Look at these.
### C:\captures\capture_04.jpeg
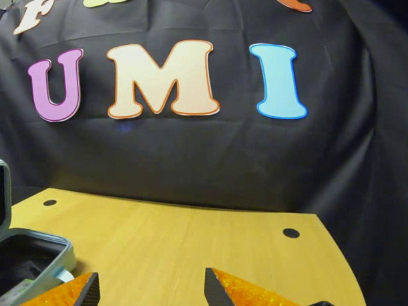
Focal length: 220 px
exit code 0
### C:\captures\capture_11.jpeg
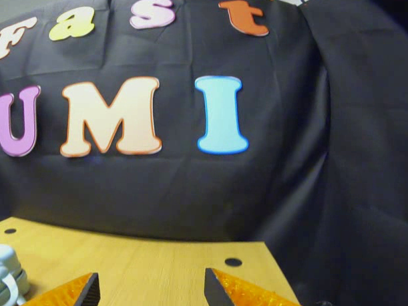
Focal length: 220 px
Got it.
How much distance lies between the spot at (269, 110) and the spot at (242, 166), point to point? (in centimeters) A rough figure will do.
About 25 cm.
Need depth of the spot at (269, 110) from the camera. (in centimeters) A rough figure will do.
About 73 cm.
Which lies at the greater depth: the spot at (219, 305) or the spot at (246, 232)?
The spot at (246, 232).
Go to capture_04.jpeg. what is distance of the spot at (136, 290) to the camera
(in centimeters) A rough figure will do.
About 32 cm.
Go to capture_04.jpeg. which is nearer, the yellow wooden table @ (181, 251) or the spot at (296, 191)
The yellow wooden table @ (181, 251).
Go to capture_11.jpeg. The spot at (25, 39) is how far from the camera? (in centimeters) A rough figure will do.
About 59 cm.
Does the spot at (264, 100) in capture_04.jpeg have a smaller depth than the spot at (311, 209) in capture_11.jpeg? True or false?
True.
